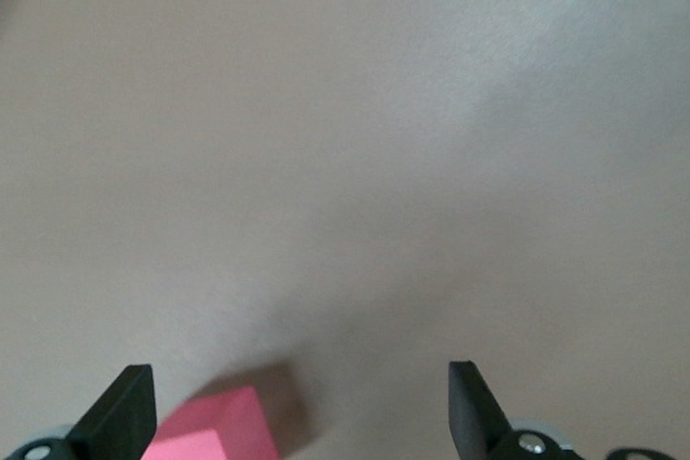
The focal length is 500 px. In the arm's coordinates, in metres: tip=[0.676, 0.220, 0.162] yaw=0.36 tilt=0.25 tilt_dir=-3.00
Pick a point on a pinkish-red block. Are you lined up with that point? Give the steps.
Pinkish-red block: pixel (213, 449)
Going straight down, the gripper lands at: (379, 262)
Offset right in the picture ≈ -0.091 m
Offset up in the picture ≈ -0.103 m
Picture right, in the arm's axes = (cos(yaw), sin(yaw)) = (cos(0.36), sin(0.36)) = (0.936, 0.352)
Picture up, in the arm's axes = (-sin(yaw), cos(yaw)) = (-0.352, 0.936)
Move = offset right · picture right + offset up · picture up = -0.091 · (0.936, 0.352) + (-0.103) · (-0.352, 0.936) = (-0.049, -0.128) m
Target = tip + move = (0.676, 0.220) + (-0.049, -0.128) = (0.627, 0.092) m
Distance to move = √((-0.049)² + (-0.128)²) = 0.137 m
Lined up (within 0.02 m)? 0.137 ≥ 0.02, so no
